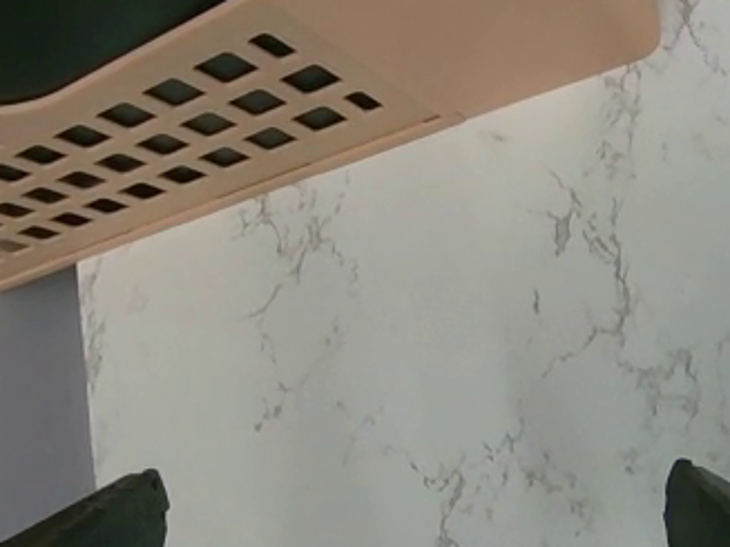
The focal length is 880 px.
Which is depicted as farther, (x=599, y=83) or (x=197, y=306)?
(x=197, y=306)

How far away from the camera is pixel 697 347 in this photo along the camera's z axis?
0.747 feet

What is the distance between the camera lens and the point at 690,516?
0.128 m

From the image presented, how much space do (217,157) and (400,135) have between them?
0.208 ft

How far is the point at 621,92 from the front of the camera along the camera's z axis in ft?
0.841

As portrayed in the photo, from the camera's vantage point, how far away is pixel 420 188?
292mm

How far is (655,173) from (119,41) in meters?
0.149

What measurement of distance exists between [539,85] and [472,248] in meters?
0.052

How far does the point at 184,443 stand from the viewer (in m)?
0.333

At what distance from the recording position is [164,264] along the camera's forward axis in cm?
35.8

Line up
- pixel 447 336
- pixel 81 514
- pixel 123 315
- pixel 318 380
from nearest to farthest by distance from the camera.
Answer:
pixel 81 514 → pixel 447 336 → pixel 318 380 → pixel 123 315

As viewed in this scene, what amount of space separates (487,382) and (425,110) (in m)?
0.087

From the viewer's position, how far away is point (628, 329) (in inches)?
9.46

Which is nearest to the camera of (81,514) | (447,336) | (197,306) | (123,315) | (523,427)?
(81,514)

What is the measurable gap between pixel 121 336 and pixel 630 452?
219mm

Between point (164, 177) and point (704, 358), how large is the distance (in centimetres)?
19.4

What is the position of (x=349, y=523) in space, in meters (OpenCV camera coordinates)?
(-0.005, 0.082, 0.282)

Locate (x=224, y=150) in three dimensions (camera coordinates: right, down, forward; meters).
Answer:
(-0.047, -0.040, 0.305)

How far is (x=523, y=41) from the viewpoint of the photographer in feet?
0.797

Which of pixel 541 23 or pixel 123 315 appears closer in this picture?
pixel 541 23

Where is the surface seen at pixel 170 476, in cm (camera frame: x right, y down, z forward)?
(-7.4, 7.8, 33.4)

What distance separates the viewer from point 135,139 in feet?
0.953

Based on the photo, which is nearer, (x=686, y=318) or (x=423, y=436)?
(x=686, y=318)
